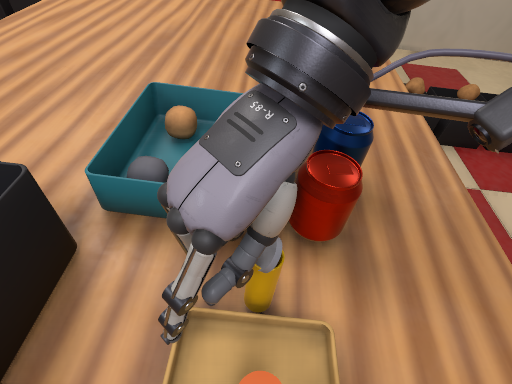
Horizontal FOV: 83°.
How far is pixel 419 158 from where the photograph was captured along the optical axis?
1.485ft

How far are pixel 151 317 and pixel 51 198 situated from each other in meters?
0.195

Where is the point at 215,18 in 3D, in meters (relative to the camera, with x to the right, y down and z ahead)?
(-0.114, -0.489, 0.817)

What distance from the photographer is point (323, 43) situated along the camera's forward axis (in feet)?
0.381

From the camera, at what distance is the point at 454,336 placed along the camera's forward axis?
26.9 centimetres

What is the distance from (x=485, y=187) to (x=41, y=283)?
2.139m

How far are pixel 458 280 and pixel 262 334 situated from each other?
22.1 centimetres

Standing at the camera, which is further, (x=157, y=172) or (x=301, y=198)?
(x=157, y=172)

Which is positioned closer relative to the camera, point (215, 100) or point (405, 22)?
point (405, 22)

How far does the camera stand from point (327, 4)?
0.114 meters

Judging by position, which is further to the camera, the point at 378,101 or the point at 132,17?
the point at 132,17

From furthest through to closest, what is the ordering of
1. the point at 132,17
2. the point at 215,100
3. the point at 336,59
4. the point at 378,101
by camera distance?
the point at 132,17, the point at 215,100, the point at 378,101, the point at 336,59

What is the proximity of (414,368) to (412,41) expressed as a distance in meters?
3.759

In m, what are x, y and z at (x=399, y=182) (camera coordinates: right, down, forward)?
(0.203, -0.013, 0.410)

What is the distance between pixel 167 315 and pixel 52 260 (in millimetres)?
171

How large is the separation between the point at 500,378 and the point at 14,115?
663mm

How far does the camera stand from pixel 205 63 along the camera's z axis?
61.5 cm

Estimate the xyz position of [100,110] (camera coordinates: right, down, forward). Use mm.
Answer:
(-250, -131, 465)

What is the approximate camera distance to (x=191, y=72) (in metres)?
0.581

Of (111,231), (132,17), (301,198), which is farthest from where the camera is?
(132,17)

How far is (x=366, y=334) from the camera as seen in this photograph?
0.263 meters

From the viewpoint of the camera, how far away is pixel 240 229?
5.33 inches

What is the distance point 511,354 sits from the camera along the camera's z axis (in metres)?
0.263
